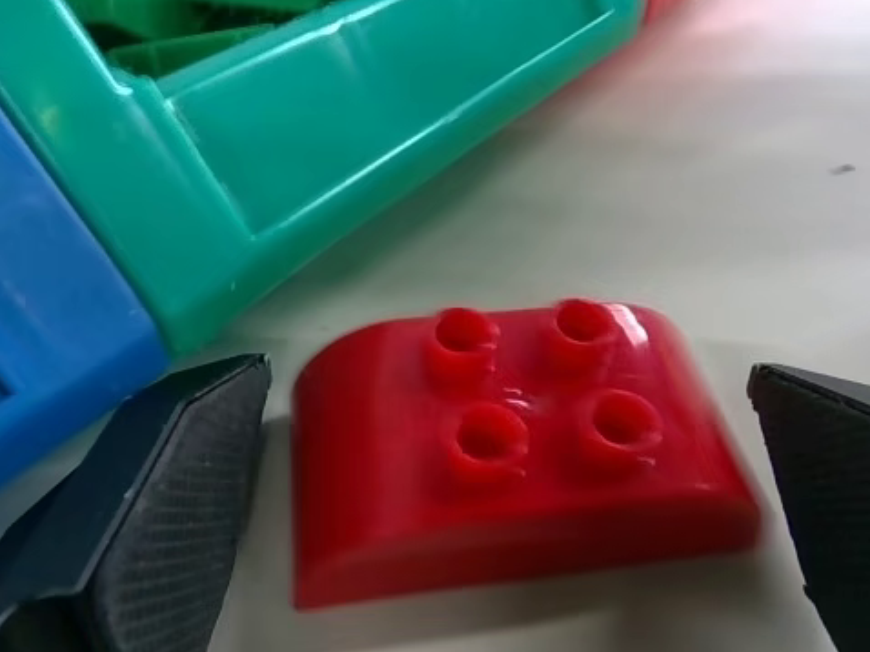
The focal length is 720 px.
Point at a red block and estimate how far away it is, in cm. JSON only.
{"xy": [472, 447], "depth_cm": 8.2}
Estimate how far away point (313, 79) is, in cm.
9.2
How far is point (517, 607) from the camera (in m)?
0.089
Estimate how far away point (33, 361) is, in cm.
7.1
